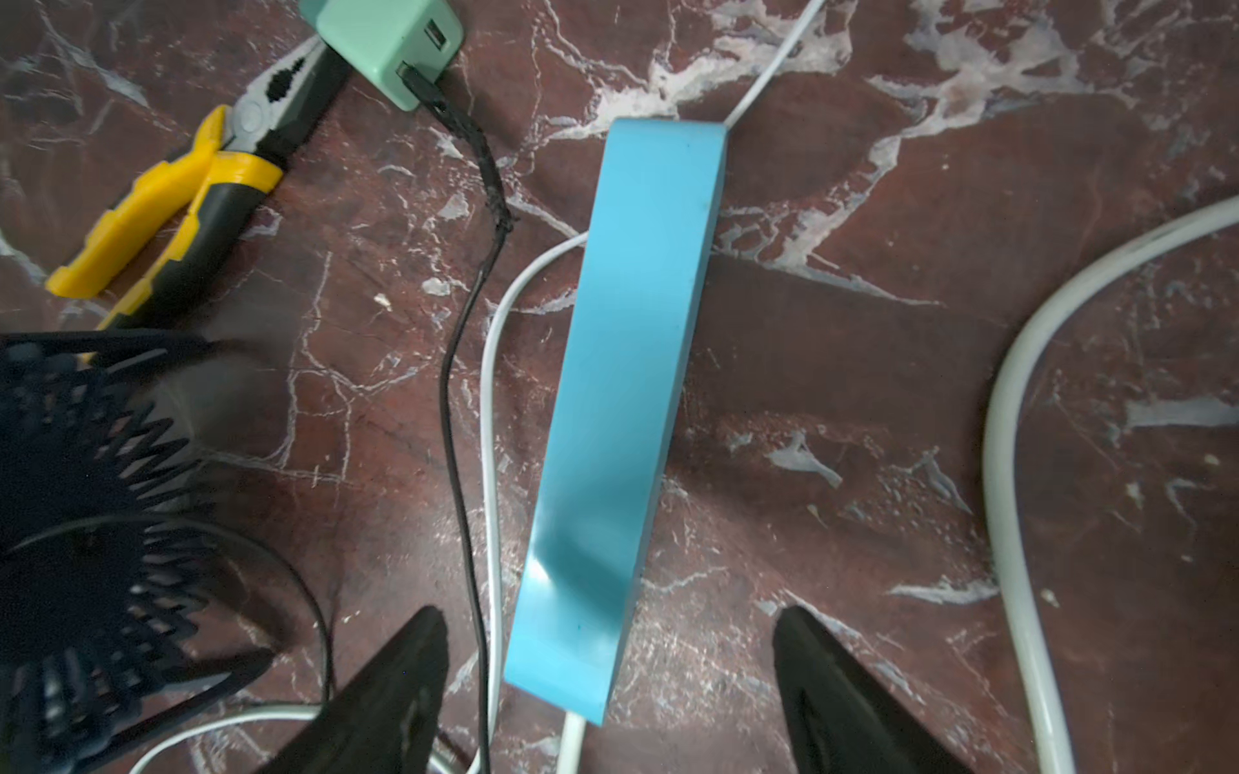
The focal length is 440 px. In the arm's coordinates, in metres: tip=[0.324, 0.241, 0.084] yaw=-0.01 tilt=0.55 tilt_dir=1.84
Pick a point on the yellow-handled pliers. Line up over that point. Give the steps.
Yellow-handled pliers: at (221, 178)
Going straight down, the gripper lands at: (625, 587)
Error right in the picture ≈ -0.177 m
Error up in the picture ≈ 0.135 m
Picture right, in the arm's axes = (cos(yaw), sin(yaw)) = (cos(-0.01), sin(-0.01)) = (1.000, -0.010)
Picture up, in the arm's axes = (-sin(yaw), cos(yaw)) = (0.010, 1.000)
Move = error right × picture right + error up × picture up = -0.177 × (1.000, -0.010) + 0.135 × (0.010, 1.000) = (-0.176, 0.137) m
Goal = tip + move = (0.324, 0.241) + (-0.176, 0.137) = (0.148, 0.378) m
Length of the move = √((-0.176)² + 0.137²) = 0.223 m
Lined up to begin with (within 0.02 m)? 0.223 ≥ 0.02, so no
